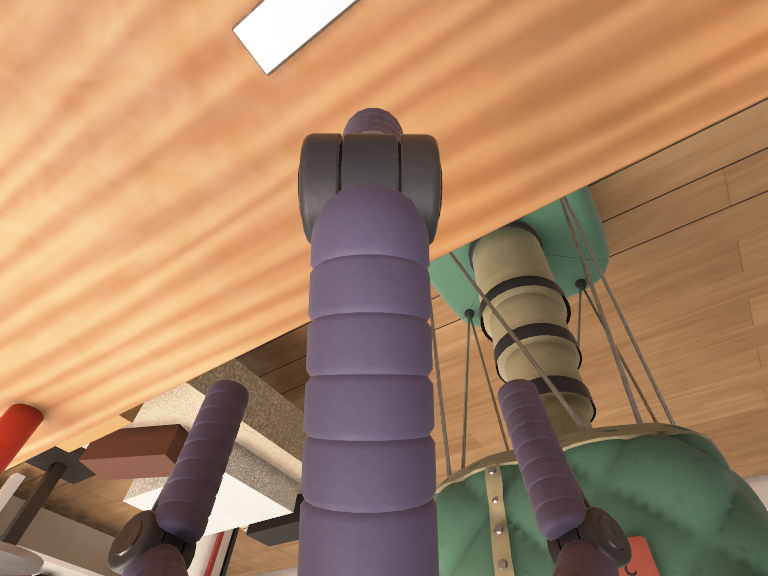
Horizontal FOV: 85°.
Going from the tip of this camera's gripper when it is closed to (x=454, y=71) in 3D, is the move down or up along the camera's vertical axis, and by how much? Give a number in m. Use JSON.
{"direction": "up", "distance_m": 0.114}

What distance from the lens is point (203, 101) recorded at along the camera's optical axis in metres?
0.21

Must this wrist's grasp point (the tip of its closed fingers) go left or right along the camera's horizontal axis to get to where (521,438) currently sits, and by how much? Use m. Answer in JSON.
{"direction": "right", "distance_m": 0.045}

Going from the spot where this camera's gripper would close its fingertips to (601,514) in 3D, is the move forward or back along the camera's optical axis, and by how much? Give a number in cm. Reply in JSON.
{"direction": "back", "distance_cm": 2.2}

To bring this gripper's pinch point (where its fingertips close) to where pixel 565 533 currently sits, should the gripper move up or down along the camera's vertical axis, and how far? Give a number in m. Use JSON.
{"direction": "down", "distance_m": 0.052}

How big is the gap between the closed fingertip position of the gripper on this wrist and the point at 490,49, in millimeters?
144

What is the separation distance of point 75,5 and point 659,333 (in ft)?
5.54

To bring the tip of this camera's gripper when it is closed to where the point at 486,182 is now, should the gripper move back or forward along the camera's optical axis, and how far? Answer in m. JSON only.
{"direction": "forward", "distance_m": 0.101}

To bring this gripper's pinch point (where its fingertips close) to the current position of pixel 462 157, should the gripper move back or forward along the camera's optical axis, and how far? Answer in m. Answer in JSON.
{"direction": "forward", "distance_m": 0.093}

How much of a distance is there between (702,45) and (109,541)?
368.4 centimetres

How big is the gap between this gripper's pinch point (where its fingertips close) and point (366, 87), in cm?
13.2

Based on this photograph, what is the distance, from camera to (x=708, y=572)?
32.7cm

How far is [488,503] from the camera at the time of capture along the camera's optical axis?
1.510ft

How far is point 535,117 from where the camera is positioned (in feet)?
0.69

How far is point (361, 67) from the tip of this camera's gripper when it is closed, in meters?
0.14

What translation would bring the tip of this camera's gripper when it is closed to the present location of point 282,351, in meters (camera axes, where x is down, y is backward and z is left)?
(0.231, -1.479, 0.385)

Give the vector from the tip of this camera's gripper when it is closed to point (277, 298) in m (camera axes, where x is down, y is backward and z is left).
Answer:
(-0.005, -0.164, 0.072)

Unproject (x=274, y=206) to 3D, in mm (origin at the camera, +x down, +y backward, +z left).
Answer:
(-48, -250, 65)

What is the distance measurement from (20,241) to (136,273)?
0.07 m

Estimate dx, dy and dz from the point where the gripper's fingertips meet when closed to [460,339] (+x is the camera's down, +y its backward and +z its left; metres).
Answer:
(0.174, -1.387, -0.279)
